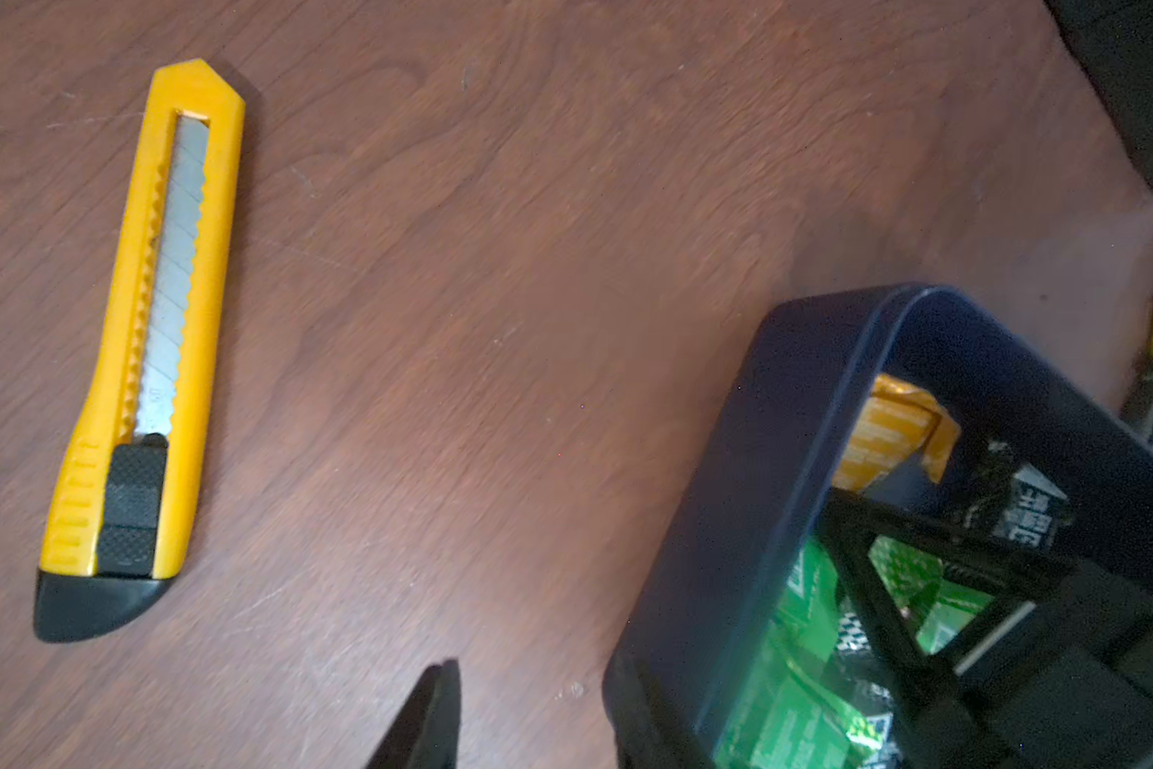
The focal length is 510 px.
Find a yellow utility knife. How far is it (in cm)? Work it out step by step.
Pixel: (125, 495)
Endpoints: (95, 636), (216, 74)
Size in the image = sqrt((216 - 95)**2 + (636 - 74)**2) = 575 px
Real size ~ 15.4 cm
Distance from the camera = focal length * real size / size in the image = 510 * 15.4 / 575 = 13.7 cm
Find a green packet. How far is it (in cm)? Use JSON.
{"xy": [797, 744], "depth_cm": 17.5}
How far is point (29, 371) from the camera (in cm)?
14.7
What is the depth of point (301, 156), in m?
0.163
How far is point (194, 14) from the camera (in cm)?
15.3
